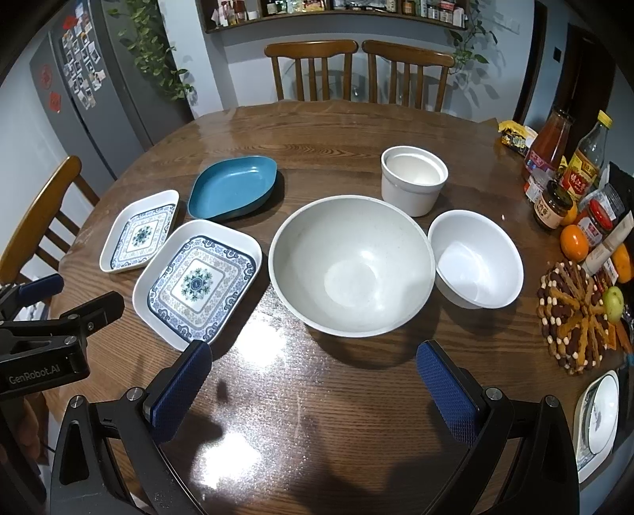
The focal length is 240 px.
[request] distance from camera to the surface at x=424, y=206 in inches?
[reply] 10.4
[request] Do you have the smaller patterned square plate in sight?
[reply] Yes.
[request] Point to a large white bowl, then give the depth in inches.
[reply] x=351, y=265, 9.8 inches
[request] Check whether the camera can see a small white bowl.
[reply] Yes.
[request] What's the distance from my viewpoint to the surface at x=446, y=137 in inches?
[reply] 15.8
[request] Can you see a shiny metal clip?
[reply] No.
